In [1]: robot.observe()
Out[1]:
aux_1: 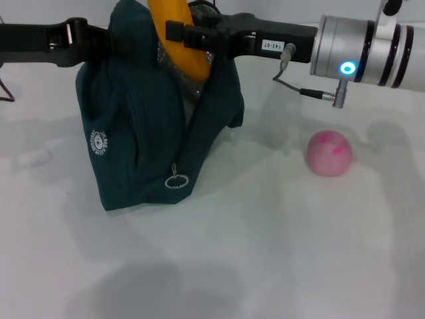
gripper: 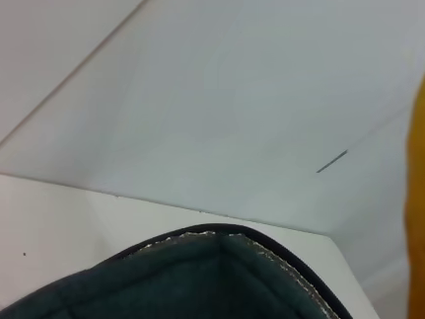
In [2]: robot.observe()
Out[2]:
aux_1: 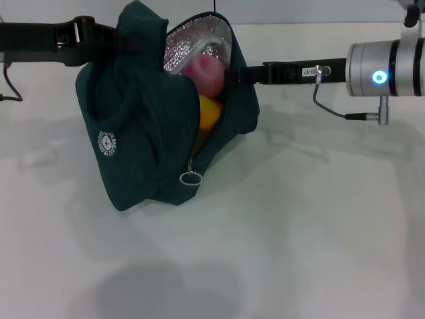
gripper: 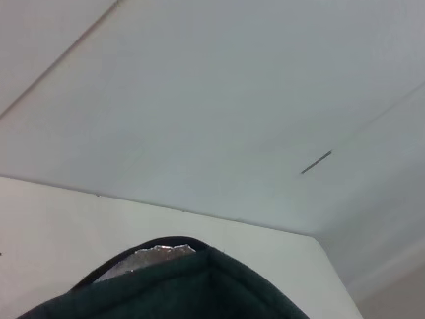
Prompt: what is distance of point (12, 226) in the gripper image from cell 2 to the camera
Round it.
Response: I'd estimate 43 centimetres.

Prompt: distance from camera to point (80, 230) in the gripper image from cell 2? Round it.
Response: Around 48 centimetres.

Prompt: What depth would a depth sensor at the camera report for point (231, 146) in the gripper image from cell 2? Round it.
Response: Roughly 55 centimetres.

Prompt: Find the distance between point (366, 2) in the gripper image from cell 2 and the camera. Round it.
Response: 45 centimetres, roughly.

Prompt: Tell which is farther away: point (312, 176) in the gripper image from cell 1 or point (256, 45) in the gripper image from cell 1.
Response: Point (312, 176) in the gripper image from cell 1 lies farther out.

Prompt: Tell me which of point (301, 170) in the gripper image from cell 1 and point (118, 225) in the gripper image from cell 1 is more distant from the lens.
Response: Farther: point (301, 170) in the gripper image from cell 1

